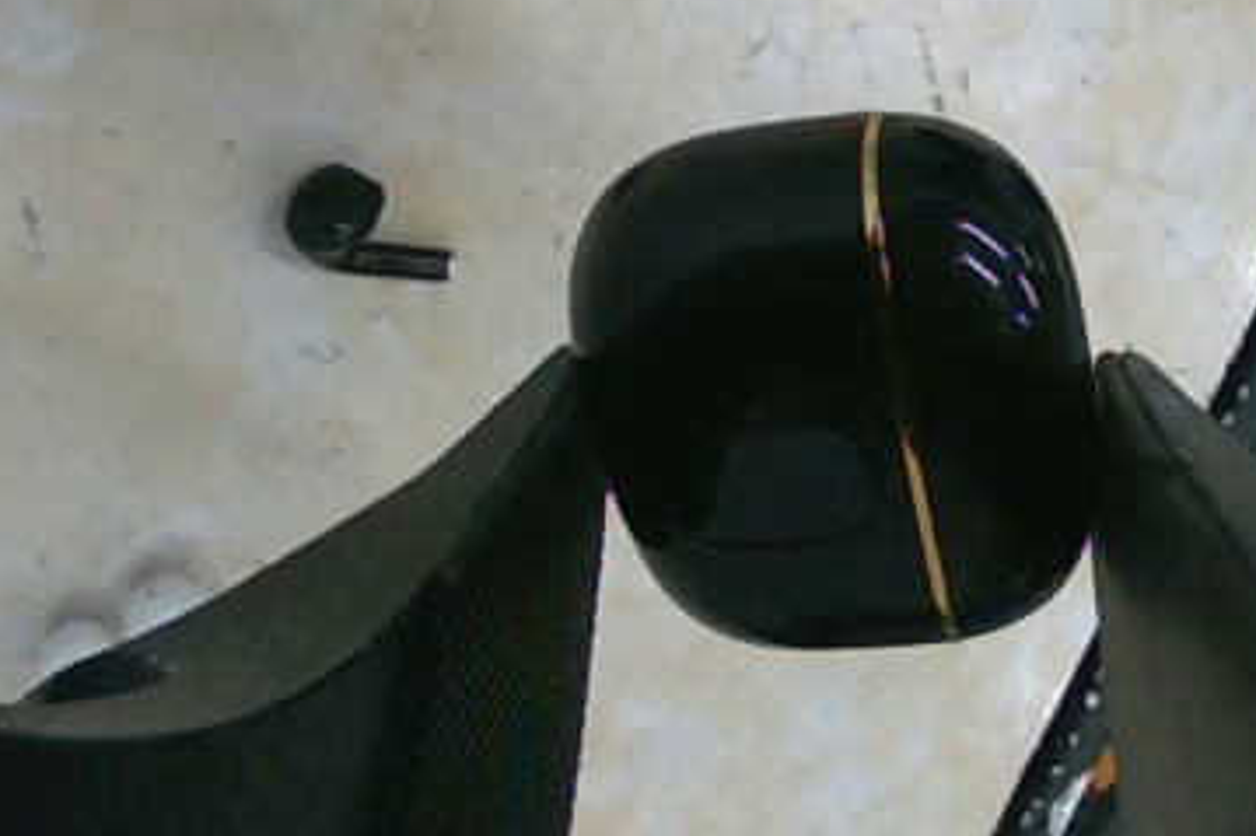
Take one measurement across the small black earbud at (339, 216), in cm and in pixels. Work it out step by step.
Actual size ≈ 2.4 cm
Endpoints: (304, 181), (400, 278)
Size in the image = √((400 − 304)² + (278 − 181)²) = 136 px
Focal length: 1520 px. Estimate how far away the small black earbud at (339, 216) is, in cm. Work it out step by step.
Depth = focal length × actual size / size in the image = 1520 × 2.4 / 136 = 26.8 cm
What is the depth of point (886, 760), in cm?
32.3
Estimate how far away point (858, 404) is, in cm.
12.3
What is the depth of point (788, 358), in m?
0.123
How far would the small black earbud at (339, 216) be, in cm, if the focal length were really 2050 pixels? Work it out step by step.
Depth = focal length × actual size / size in the image = 2050 × 2.4 / 136 = 36.2 cm
